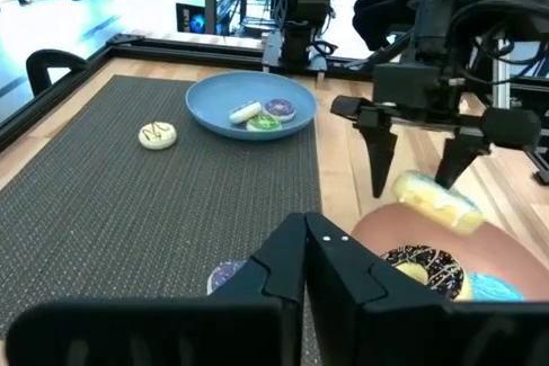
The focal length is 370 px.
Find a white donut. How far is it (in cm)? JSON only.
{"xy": [156, 134], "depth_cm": 48.7}
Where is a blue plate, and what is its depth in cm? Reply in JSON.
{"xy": [227, 90], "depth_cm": 62.8}
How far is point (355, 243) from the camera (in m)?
0.083
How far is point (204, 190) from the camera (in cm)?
42.9
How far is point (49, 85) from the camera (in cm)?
62.9
